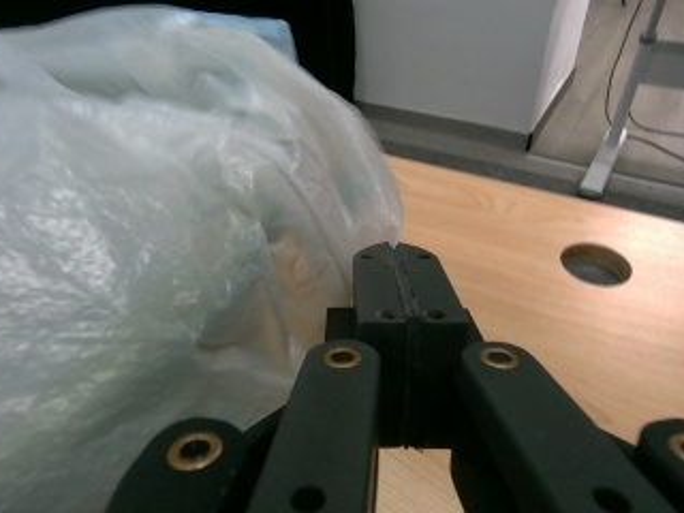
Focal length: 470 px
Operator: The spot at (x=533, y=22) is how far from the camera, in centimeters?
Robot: Its depth is about 147.2 centimeters.
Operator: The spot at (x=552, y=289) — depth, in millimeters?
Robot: About 327 millimeters.
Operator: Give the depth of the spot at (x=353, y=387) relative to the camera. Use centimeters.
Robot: Approximately 6.4 centimeters.
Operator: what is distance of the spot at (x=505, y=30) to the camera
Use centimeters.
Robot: Somewhere near 152.7 centimeters.
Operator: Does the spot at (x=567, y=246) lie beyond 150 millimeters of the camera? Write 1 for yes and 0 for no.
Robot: 1
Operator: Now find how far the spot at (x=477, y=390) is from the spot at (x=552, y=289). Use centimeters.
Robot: Close to 29.3 centimeters.
